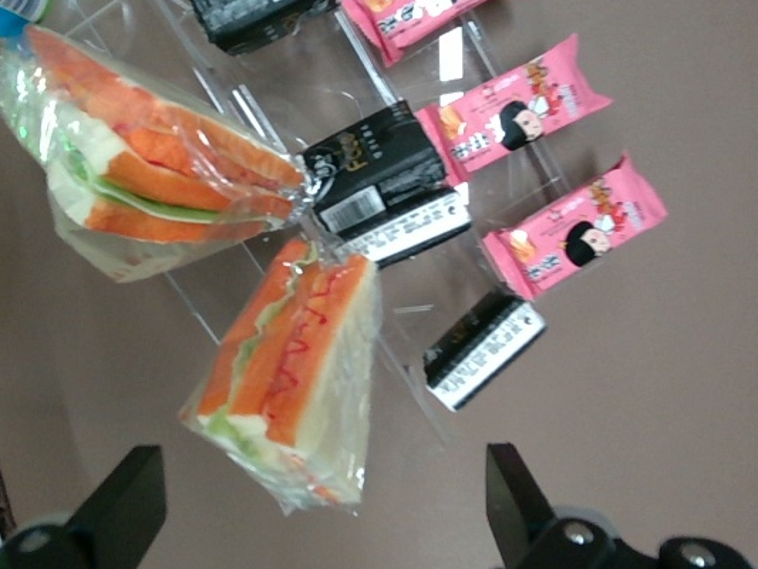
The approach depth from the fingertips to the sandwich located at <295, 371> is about 5cm.
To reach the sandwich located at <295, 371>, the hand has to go left.
